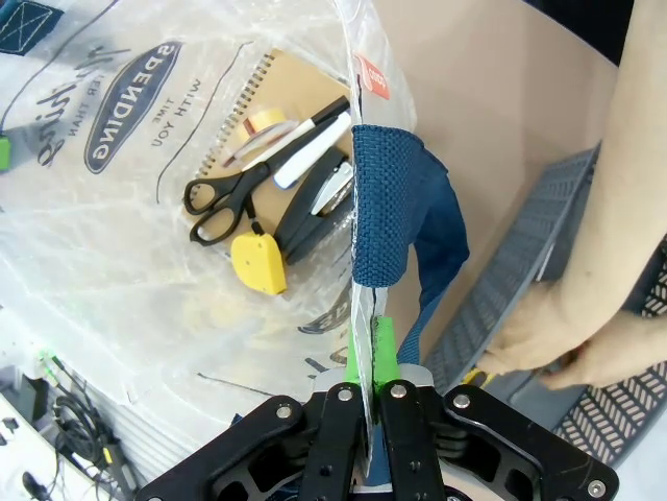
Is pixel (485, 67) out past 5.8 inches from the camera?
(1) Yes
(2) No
1
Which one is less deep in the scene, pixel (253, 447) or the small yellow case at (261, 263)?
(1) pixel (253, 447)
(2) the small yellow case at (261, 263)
1
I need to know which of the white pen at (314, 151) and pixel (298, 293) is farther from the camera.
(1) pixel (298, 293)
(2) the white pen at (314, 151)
1
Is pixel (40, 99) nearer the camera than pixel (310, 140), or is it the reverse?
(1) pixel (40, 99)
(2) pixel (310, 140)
2
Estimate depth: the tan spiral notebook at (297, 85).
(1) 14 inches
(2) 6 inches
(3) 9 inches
1
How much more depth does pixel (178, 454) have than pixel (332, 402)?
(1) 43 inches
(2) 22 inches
2
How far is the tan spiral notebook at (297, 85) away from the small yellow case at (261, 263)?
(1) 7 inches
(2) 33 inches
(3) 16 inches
1
